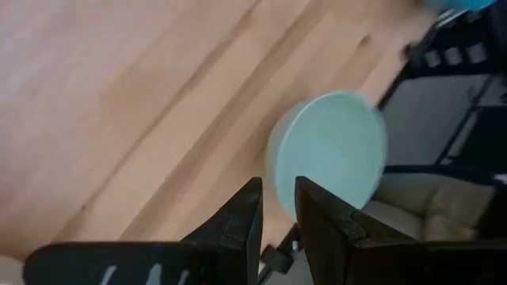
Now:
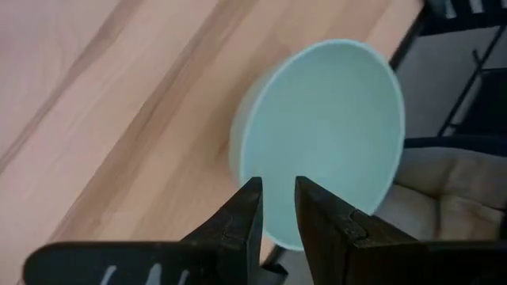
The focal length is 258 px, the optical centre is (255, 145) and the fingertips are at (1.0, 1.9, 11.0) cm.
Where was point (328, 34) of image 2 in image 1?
[334, 82]
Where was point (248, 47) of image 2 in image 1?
[281, 87]
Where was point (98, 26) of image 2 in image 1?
[192, 72]
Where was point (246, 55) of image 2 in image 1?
[279, 93]
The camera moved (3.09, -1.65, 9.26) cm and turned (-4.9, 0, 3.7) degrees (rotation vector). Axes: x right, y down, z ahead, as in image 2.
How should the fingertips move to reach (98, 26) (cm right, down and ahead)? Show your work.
Same point in image 1: (192, 72)
Lens distortion: small
Without the rotation = (192, 72) rotated by (4.9, 0, -3.7) degrees = (185, 52)
Disparity in x = 185 - 98 = 87 px
Pixels from centre = 185 - 255 = -70 px
Depth = (focal length * move right - pixels from centre * move ahead) / disparity = (258 * 3.09 - (-70) * 9.26) / 87 = (797.22 - (-648.2)) / 87 = 1445.42 / 87 = 16.6 cm
Right of the camera ≈ -10.3 cm
Down from the camera ≈ -7.8 cm
From the fingertips = (right, down, depth) - fingertips = (-10.3, -7.8, 16.6) - (1.0, 1.9, 11.0) = (-11.3, -9.7, 5.6) cm
Between the fingers? no
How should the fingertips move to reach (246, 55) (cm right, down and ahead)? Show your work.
Same point in image 1: (279, 93)
Lens distortion: small
Without the rotation = (279, 93) rotated by (4.9, 0, -3.7) degrees = (275, 68)
Disparity in x = 275 - 246 = 29 px
Pixels from centre = 275 - 255 = 20 px
Depth = (focal length * move right - pixels from centre * move ahead) / disparity = (258 * 3.09 - 20 * 9.26) / 29 = (797.22 - 185.2) / 29 = 612.02 / 29 = 21.1 cm
Right of the camera = (x - centre x) * depth / focal length = (246 - 255) * 21.1 / 258 = -0.7 cm
Down from the camera = (y - centre y) * depth / focal length = (55 - 145) * 21.1 / 258 = -7.4 cm
From the fingertips = (right, down, depth) - fingertips = (-0.7, -7.4, 21.1) - (1.0, 1.9, 11.0) = (-1.7, -9.3, 10.1) cm
Between the fingers? no
